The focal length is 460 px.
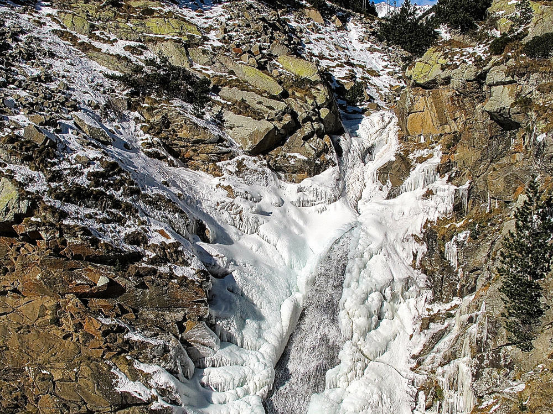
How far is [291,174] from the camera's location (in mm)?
23337

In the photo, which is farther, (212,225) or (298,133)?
(298,133)

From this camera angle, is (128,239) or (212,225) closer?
(128,239)

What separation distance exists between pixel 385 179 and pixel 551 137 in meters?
7.47

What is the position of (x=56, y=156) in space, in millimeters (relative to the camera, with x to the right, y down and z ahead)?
(-7962, -1818, 16214)

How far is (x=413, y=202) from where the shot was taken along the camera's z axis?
74.3 feet

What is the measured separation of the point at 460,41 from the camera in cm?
2959

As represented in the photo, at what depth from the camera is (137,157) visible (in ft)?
63.7

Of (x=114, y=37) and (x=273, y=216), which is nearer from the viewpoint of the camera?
(x=273, y=216)

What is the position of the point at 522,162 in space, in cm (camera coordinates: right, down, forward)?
(1026, -184, 2000)

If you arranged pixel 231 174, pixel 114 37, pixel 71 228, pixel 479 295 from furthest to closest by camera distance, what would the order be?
pixel 114 37
pixel 231 174
pixel 479 295
pixel 71 228

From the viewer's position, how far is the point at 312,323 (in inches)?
707

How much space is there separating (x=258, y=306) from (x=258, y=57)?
16876 mm

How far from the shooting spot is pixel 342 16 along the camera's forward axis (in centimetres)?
4141

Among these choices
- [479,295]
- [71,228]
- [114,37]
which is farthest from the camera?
[114,37]

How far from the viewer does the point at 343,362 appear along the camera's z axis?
17.1 metres

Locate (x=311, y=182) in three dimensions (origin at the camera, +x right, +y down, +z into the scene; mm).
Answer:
(1718, -1209, 22972)

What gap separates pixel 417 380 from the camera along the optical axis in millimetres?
17214

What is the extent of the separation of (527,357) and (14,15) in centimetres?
2922

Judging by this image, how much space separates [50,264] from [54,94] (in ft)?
29.8

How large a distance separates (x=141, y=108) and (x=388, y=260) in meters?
13.8

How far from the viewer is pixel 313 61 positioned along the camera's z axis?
32451 mm

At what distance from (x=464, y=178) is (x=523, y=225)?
4.84 m
